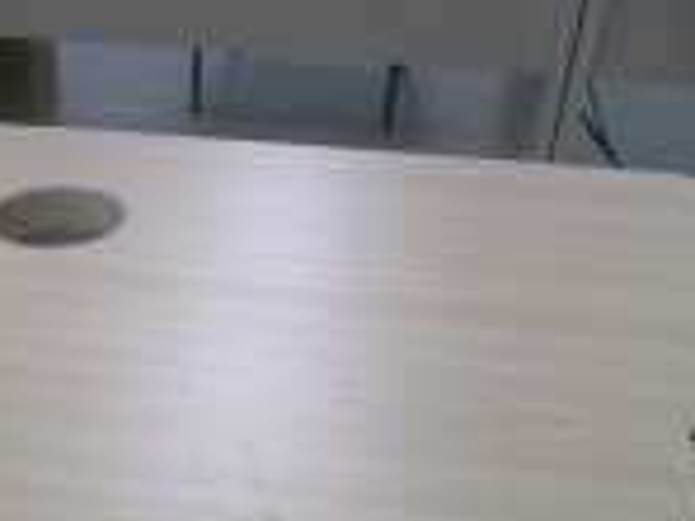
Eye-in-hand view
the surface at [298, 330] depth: 0.306 m
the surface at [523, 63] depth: 1.619 m
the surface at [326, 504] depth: 0.239 m
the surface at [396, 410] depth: 0.275 m
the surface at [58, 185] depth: 0.384 m
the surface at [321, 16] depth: 1.571 m
